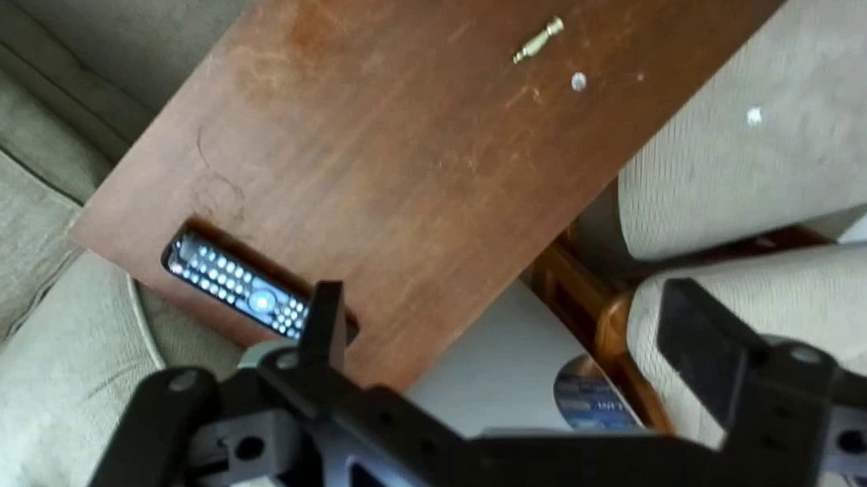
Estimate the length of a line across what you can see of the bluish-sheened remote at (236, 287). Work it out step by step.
Physical size: about 4.4 cm
Opposite edges: (227, 304), (249, 266)
Apparent size = sqrt((249 - 227)^2 + (304 - 266)^2) = 44 px
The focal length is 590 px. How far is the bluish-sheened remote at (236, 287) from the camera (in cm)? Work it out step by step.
Distance = focal length * physical size / apparent size = 590 * 4.4 / 44 = 59.0 cm
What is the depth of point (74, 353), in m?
0.556
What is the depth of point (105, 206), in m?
0.548
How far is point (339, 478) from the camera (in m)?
0.096
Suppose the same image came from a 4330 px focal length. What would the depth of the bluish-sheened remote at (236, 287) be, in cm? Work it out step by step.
Distance = focal length * physical size / apparent size = 4330 * 4.4 / 44 = 433.0 cm
